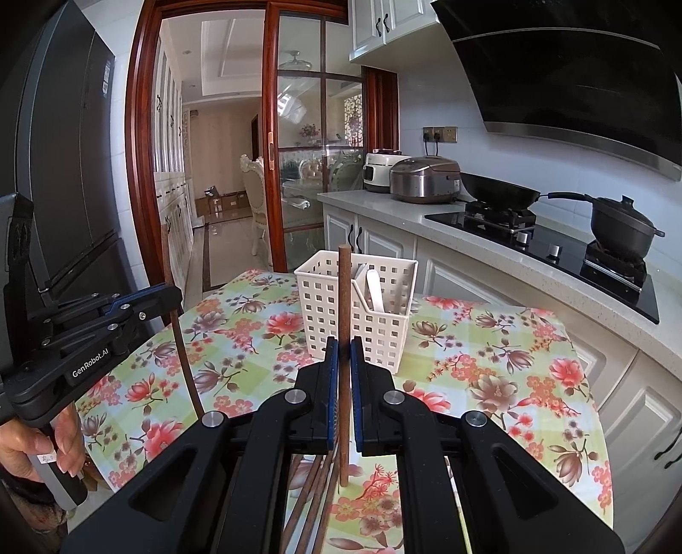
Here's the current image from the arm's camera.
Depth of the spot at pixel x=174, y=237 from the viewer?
The spot at pixel x=174, y=237 appears at a camera distance of 1.90 meters.

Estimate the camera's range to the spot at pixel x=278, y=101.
Along the camera's viewing axis, the spot at pixel x=278, y=101 is 1.24 meters out.

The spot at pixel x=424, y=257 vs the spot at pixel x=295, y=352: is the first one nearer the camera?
No.

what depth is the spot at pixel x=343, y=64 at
The picture puts the spot at pixel x=343, y=64 at a depth of 1.27 meters.

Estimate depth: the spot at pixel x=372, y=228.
The camera depth at the spot at pixel x=372, y=228 is 1.07 meters.

